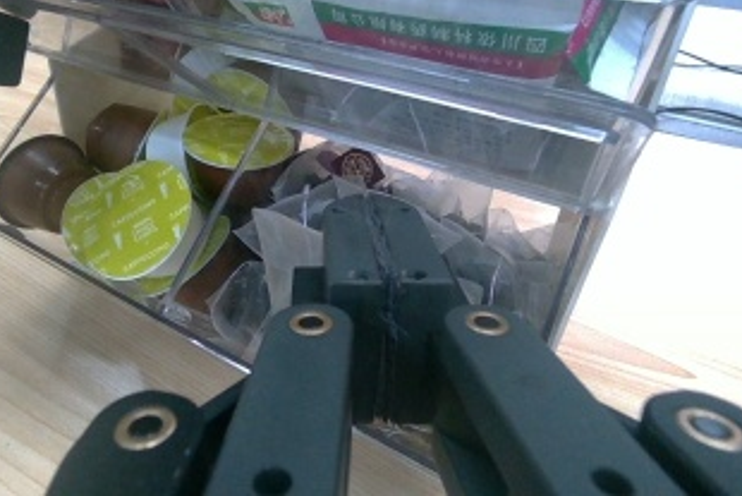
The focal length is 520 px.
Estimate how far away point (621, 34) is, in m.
0.105
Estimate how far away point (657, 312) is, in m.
0.274
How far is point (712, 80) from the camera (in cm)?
166.1
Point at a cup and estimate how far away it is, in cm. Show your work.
Position in the image: (120, 125)
Opposite edges: (98, 168), (130, 106)
Span in the image = sqrt((130 - 98)^2 + (168 - 106)^2) = 70 px
True span ≈ 3.7 cm
Depth = focal length * true span / span in the image = 520 * 3.7 / 70 = 27.5 cm
